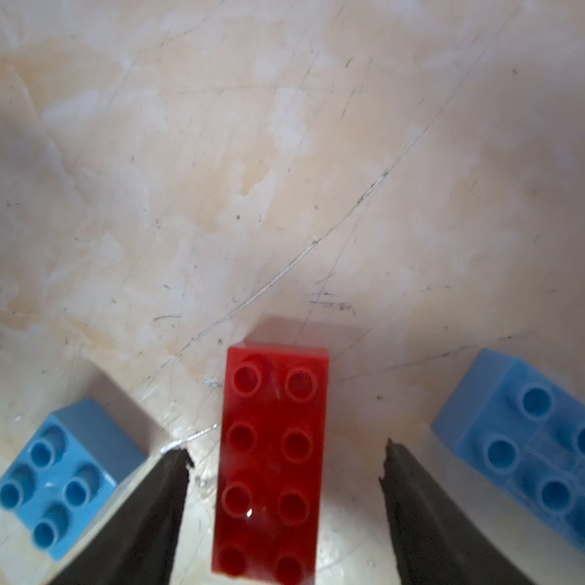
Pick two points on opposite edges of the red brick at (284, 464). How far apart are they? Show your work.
Physical size ≈ 3.1 cm
Endpoints: (219, 460), (322, 467)
Apparent size = √((322 − 219)² + (467 − 460)²) = 103 px
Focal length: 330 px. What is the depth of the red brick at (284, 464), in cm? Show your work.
Depth = focal length × physical size ÷ apparent size = 330 × 3.1 ÷ 103 = 9.9 cm
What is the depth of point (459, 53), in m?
0.12
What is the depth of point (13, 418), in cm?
12.9
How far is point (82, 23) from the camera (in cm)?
13.6
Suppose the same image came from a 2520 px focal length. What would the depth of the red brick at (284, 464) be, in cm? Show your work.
Depth = focal length × physical size ÷ apparent size = 2520 × 3.1 ÷ 103 = 75.8 cm
